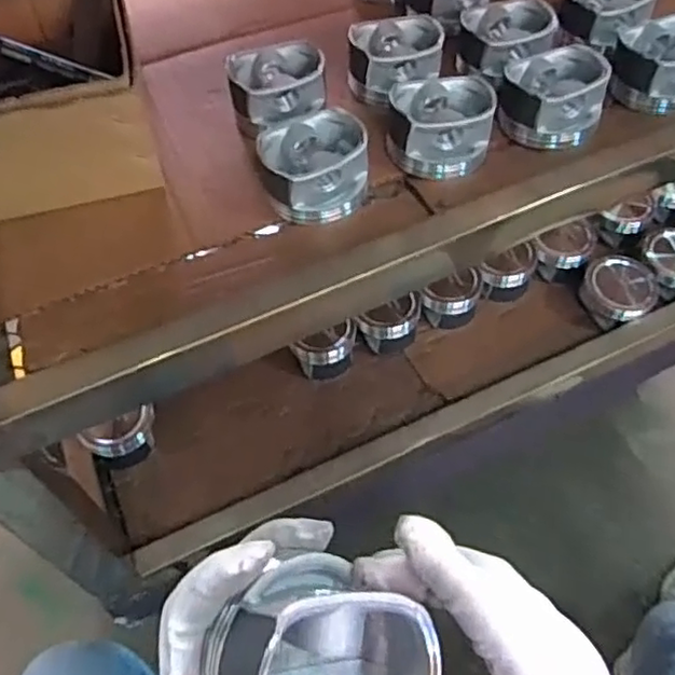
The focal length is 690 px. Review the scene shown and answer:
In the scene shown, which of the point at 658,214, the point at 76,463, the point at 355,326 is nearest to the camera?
the point at 76,463

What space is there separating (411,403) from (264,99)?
37.2 cm

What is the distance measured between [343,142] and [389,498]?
369 mm

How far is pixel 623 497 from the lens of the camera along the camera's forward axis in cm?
116.4

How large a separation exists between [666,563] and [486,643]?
3.336 ft

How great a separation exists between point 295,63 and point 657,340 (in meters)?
0.502

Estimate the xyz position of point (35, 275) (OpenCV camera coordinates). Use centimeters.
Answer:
(-20.9, -4.4, 46.6)

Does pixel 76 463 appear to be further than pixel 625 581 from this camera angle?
No

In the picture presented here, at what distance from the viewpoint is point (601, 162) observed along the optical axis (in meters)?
0.455

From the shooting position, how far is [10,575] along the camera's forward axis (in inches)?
47.74

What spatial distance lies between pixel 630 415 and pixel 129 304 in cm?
105.3

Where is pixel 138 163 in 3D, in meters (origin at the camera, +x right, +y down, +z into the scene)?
(-0.141, -0.124, 0.472)

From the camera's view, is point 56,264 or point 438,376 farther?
point 438,376

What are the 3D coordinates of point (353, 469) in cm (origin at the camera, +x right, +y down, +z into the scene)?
(1.4, 12.3, 67.2)

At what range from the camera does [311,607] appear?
0.250 meters

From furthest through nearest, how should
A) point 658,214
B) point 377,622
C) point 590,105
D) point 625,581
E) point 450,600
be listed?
point 625,581 > point 658,214 > point 590,105 > point 377,622 > point 450,600

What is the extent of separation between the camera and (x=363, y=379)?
75.7 cm

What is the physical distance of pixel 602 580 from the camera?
114.5cm

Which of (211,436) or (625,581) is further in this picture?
(625,581)

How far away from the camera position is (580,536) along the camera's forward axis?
1166mm

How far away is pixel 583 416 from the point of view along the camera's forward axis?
3.883 feet

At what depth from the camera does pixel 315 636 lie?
25.4 cm

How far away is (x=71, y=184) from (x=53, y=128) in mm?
43
